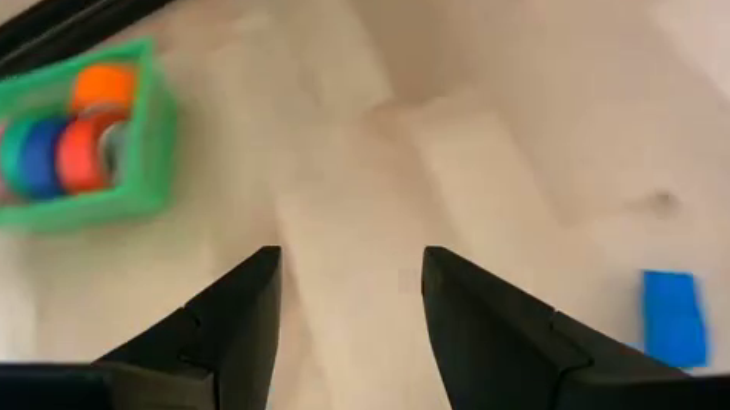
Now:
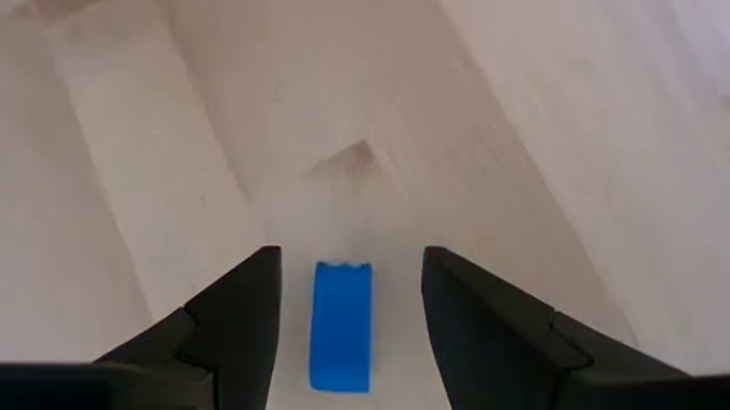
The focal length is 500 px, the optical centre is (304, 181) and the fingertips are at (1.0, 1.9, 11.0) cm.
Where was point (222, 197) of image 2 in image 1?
[550, 230]
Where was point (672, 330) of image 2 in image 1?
out of view
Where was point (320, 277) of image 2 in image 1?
[649, 282]
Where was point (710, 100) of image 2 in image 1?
out of view
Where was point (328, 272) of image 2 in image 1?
[655, 278]
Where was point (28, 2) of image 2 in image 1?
[391, 98]
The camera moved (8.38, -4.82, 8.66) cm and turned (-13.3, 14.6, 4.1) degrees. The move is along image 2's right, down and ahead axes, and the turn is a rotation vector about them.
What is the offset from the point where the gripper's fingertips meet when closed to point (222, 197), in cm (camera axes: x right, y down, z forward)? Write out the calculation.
Match in image 1: (550, 230)
Lens distortion: small
With the camera's turn undone = (550, 230) rotated by (13.3, -14.6, -4.1) degrees = (406, 102)
Shift in x = 406 - 222 = 184 px
Pixels from centre = 406 - 304 = 102 px
Depth = (focal length * move right - pixels from centre * move ahead) / shift = (500 * 8.38 - 102 * 8.66) / 184 = (4190 - 883.32) / 184 = 3306.68 / 184 = 18.0 cm
Right of the camera = (x - centre x) * depth / focal length = (222 - 304) * 18.0 / 500 = -3.0 cm
Down from the camera = (y - centre y) * depth / focal length = (197 - 181) * 18.0 / 500 = 0.6 cm
From the fingertips = (right, down, depth) - fingertips = (-3.0, 0.6, 18.0) - (1.0, 1.9, 11.0) = (-4.0, -1.3, 7.0) cm
If I closed now, would that point be between the fingertips? no
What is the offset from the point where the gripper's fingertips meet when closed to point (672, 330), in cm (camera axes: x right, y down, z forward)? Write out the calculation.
Match in image 1: out of view, so can't triangulate
Estimated depth: about 15.0 cm
Right of the camera: about 11.2 cm
Down from the camera: about 4.5 cm
From the fingertips = (right, down, depth) - fingertips = (11.2, 4.5, 15.0) - (1.0, 1.9, 11.0) = (10.2, 2.6, 4.0) cm
If I closed now, would that point be between the fingertips? no
